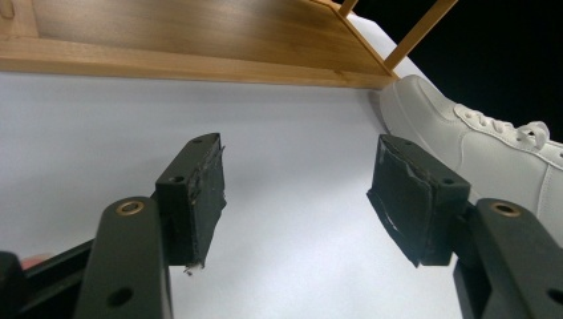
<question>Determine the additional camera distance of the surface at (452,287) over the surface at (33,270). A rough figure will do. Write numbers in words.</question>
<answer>Eighteen centimetres.</answer>
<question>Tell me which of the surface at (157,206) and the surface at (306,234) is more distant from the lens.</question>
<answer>The surface at (306,234).</answer>
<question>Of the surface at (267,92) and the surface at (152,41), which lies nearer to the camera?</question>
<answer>The surface at (152,41).</answer>
